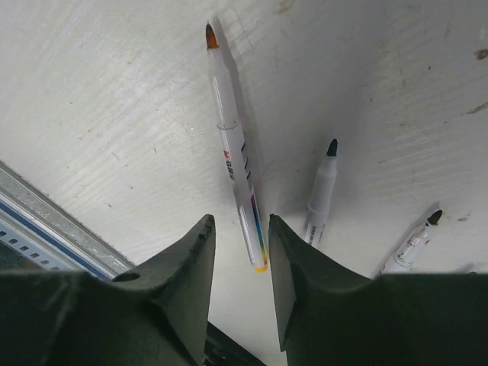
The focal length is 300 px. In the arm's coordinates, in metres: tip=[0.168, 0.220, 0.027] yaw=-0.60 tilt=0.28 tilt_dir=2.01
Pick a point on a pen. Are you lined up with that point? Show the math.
Pen: pixel (229, 126)
Going straight down, the gripper lands at: (242, 220)
Offset right in the picture: about -0.005 m
Offset up in the picture: about 0.051 m
Picture right, in the arm's axes = (cos(yaw), sin(yaw)) = (cos(-0.60), sin(-0.60)) = (0.825, -0.565)
Picture up, in the arm's axes = (-sin(yaw), cos(yaw)) = (0.565, 0.825)
Move = offset right * picture right + offset up * picture up = -0.005 * (0.825, -0.565) + 0.051 * (0.565, 0.825) = (0.025, 0.045) m
Target = tip + move = (0.168, 0.220) + (0.025, 0.045) = (0.193, 0.265) m
Length of the move = sqrt(0.025^2 + 0.045^2) = 0.051 m
Lined up (within 0.02 m)? 0.051 >= 0.02, so no
